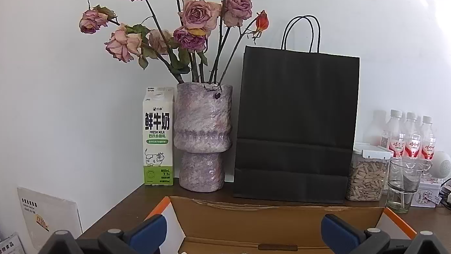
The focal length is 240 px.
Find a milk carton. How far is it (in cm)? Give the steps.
Position in the image: (158, 137)
Edges: (157, 184), (158, 86)
Size in the image = sqrt((158 - 157)^2 + (184 - 86)^2) = 98 px
True size: about 23.6 cm
Depth = focal length * true size / size in the image = 240 * 23.6 / 98 = 57.8 cm
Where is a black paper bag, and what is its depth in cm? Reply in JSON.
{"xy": [297, 124], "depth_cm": 50.5}
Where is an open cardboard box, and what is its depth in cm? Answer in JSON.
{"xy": [279, 218], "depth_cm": 33.5}
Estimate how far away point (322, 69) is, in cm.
48.0
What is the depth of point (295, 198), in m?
0.531
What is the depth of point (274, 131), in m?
0.511
